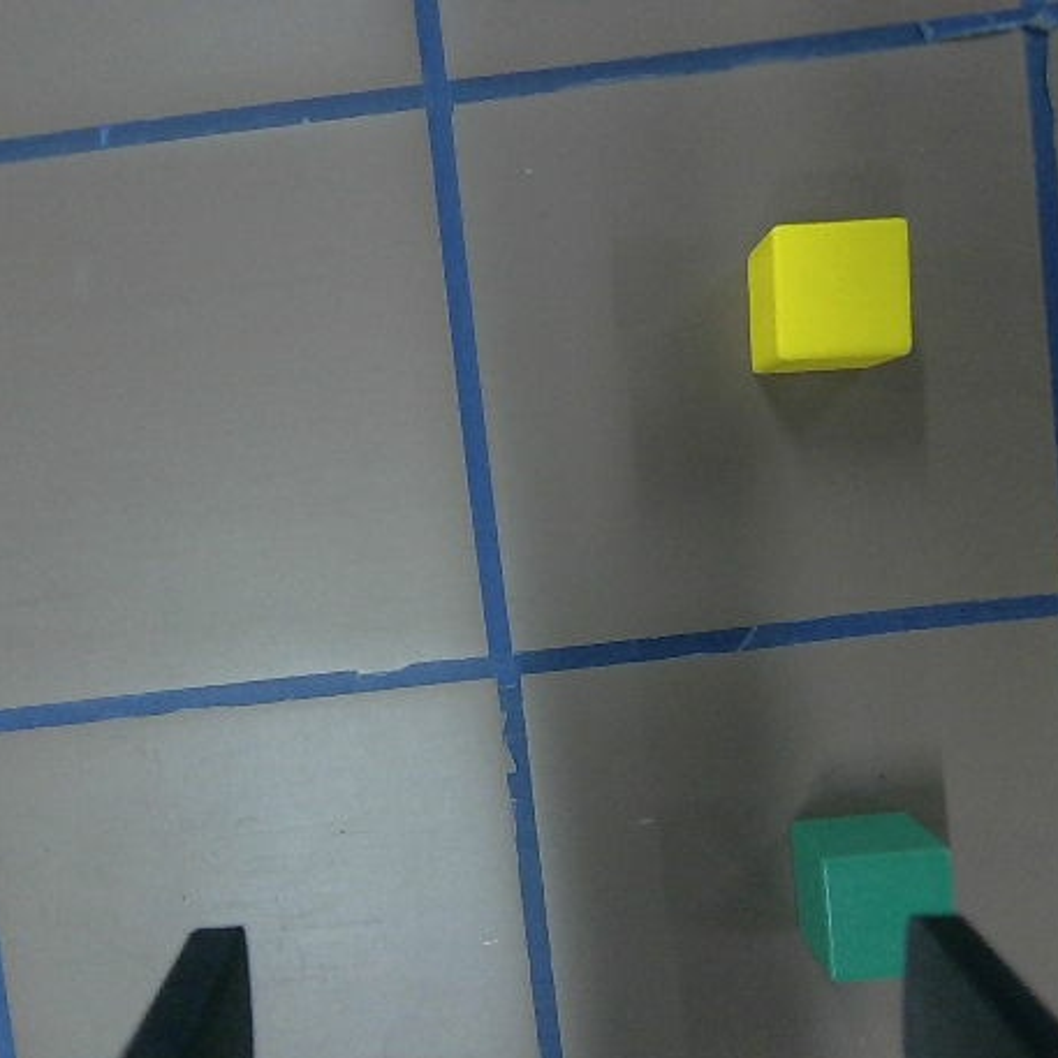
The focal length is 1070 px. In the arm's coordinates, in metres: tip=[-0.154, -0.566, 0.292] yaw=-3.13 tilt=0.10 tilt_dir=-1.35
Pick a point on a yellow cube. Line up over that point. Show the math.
Yellow cube: at (832, 283)
Where the gripper would land: (536, 683)
Offset right in the picture: about 0.111 m
Offset up in the picture: about 0.153 m
Picture right, in the arm's axes = (cos(yaw), sin(yaw)) = (cos(-3.13), sin(-3.13)) = (-1.000, -0.012)
Picture up, in the arm's axes = (-sin(yaw), cos(yaw)) = (0.012, -1.000)
Move = offset right * picture right + offset up * picture up = 0.111 * (-1.000, -0.012) + 0.153 * (0.012, -1.000) = (-0.109, -0.154) m
Target = tip + move = (-0.154, -0.566) + (-0.109, -0.154) = (-0.263, -0.720) m
Distance to move = sqrt((-0.109)^2 + (-0.154)^2) = 0.189 m
Lined up before the move (within 0.02 m)? 0.189 >= 0.02, so no
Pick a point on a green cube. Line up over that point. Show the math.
Green cube: at (867, 869)
Where the gripper would land: (536, 683)
Offset right in the picture: about 0.124 m
Offset up in the picture: about -0.066 m
Picture right, in the arm's axes = (cos(yaw), sin(yaw)) = (cos(-3.13), sin(-3.13)) = (-1.000, -0.012)
Picture up, in the arm's axes = (-sin(yaw), cos(yaw)) = (0.012, -1.000)
Move = offset right * picture right + offset up * picture up = 0.124 * (-1.000, -0.012) + (-0.066) * (0.012, -1.000) = (-0.125, 0.065) m
Target = tip + move = (-0.154, -0.566) + (-0.125, 0.065) = (-0.279, -0.501) m
Distance to move = sqrt((-0.125)^2 + 0.065^2) = 0.141 m
Lined up before the move (within 0.02 m)? 0.141 >= 0.02, so no
